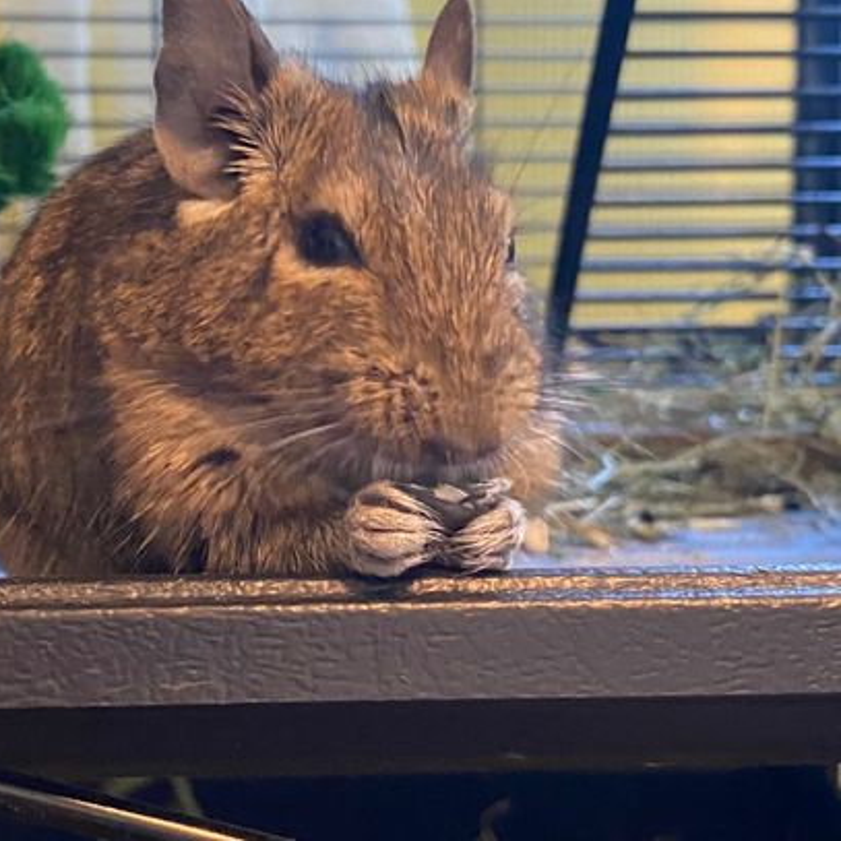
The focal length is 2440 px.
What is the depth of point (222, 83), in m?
0.433
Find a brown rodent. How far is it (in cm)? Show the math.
Position in the image: (265, 329)
Opposite edges: (5, 565), (472, 73)
Apparent span = sqrt((472 - 5)^2 + (565 - 73)^2) = 678 px
Actual span ≈ 11.8 cm
Depth = focal length * actual span / apparent span = 2440 * 11.8 / 678 = 42.5 cm
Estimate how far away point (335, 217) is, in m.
0.415
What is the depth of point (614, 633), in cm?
38.0
